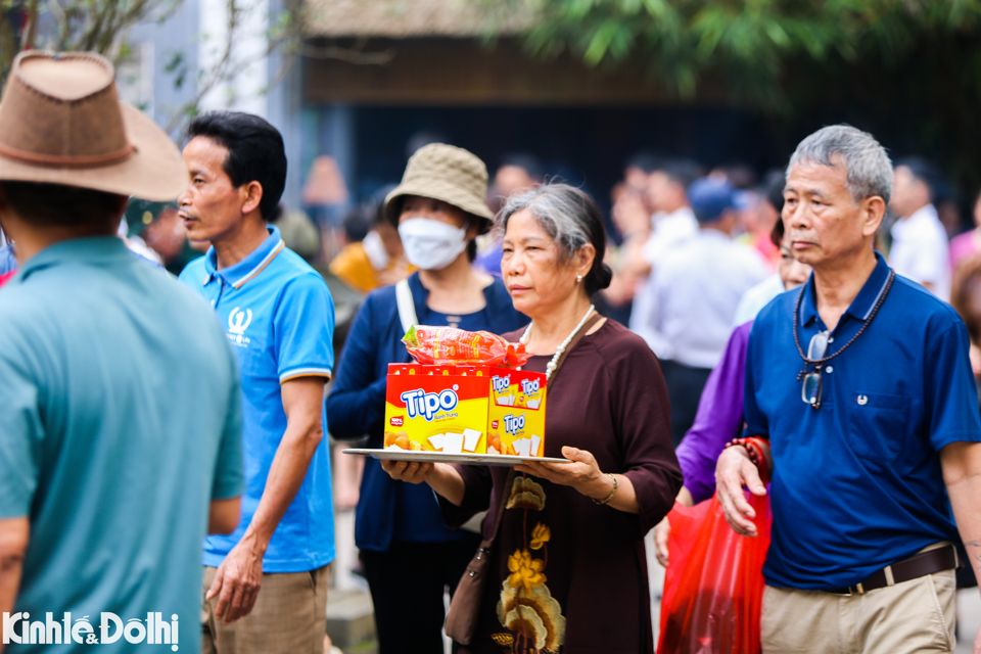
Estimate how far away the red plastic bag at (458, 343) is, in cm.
498.4
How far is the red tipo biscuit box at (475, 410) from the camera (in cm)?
474.2
